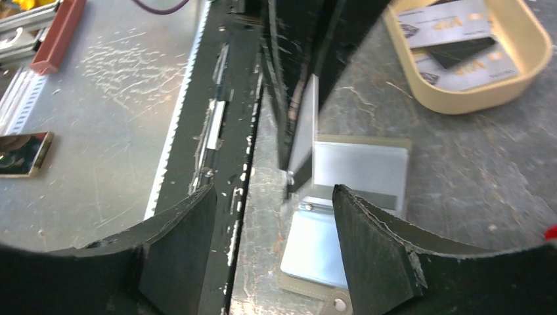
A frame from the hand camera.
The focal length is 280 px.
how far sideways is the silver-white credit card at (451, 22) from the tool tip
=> That's 186 mm to the right.
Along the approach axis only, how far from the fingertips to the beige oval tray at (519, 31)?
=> About 172 mm along the axis.
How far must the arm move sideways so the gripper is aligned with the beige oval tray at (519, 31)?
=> Estimate: 223 mm to the right.
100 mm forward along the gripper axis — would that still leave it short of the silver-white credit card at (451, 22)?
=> Yes.
